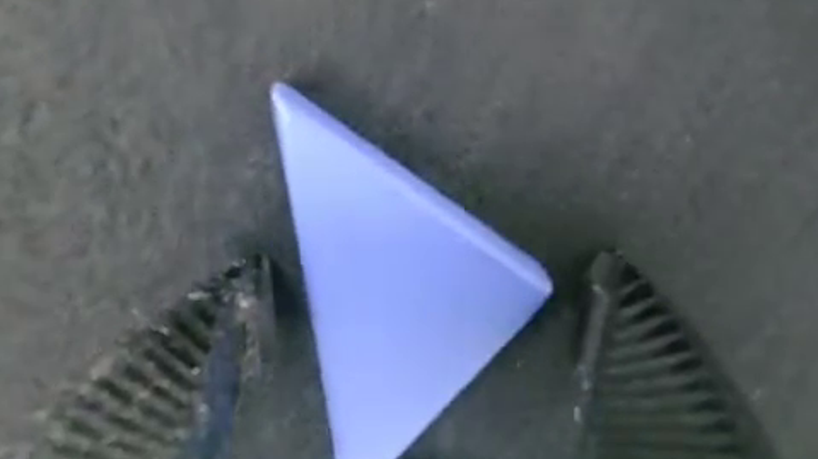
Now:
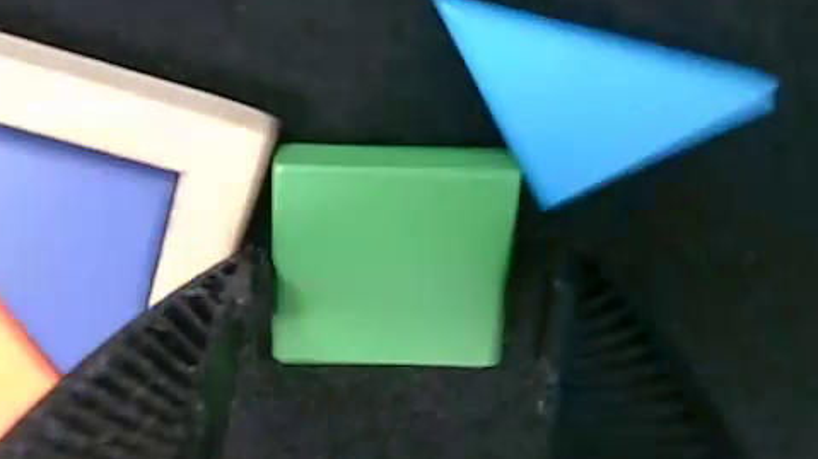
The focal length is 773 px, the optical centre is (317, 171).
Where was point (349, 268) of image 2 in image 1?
out of view
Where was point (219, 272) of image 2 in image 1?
on the gripper
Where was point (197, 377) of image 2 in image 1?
on the gripper
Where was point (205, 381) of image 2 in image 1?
on the gripper
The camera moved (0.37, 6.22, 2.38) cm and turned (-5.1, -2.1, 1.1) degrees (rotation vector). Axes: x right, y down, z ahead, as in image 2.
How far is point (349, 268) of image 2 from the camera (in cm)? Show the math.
Match in image 1: out of view, so can't triangulate
Depth: about 11.7 cm
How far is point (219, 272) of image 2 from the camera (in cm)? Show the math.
Match in image 1: it moves with the camera, so can't triangulate
Depth: about 11.4 cm
